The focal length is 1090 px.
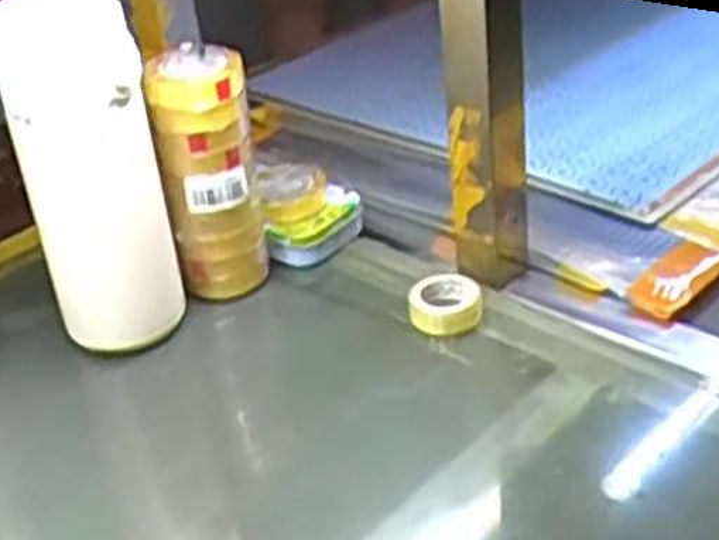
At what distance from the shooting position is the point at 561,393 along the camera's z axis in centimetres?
50.4

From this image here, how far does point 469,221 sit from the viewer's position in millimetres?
554

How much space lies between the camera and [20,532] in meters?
0.59

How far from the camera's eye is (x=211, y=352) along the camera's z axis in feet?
1.93

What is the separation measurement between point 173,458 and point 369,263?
15.5 centimetres

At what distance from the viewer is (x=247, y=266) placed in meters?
0.58

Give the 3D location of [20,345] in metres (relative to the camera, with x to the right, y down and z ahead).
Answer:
(-0.172, 0.038, 0.556)

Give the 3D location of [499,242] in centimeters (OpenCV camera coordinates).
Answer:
(7.1, -1.4, 55.3)

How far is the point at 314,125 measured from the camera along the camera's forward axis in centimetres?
72.6

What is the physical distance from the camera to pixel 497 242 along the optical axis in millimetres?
551

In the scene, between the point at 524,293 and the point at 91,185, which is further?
the point at 524,293

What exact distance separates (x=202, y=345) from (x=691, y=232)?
0.881 feet

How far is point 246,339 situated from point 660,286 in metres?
0.22

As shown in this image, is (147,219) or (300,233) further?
(300,233)

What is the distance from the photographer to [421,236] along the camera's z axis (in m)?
0.62

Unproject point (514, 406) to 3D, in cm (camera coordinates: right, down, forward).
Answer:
(7.4, 6.5, 51.5)

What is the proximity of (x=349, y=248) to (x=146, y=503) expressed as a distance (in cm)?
18.5

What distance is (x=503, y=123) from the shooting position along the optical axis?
51.3 centimetres

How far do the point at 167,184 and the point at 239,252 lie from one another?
5.5 cm

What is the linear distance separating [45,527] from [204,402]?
0.358 feet

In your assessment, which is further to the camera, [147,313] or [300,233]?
[300,233]
